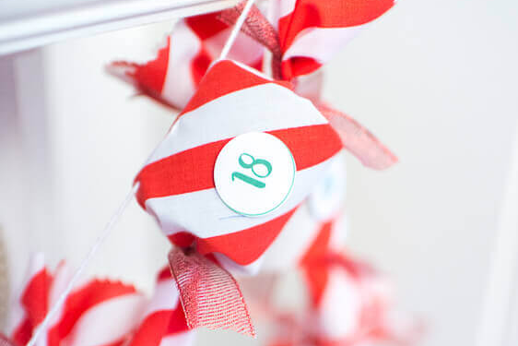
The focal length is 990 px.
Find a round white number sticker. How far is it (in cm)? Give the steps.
Location: (254, 173)
Opposite edges: (232, 210), (276, 137)
Span in the image = sqrt((276 - 232)^2 + (210 - 137)^2) = 85 px
Real span ≈ 2.4 cm
Distance from the camera = focal length * real span / span in the image = 990 * 2.4 / 85 = 28.0 cm
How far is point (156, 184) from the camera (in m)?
0.283
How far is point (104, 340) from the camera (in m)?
0.314
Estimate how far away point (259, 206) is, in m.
0.282
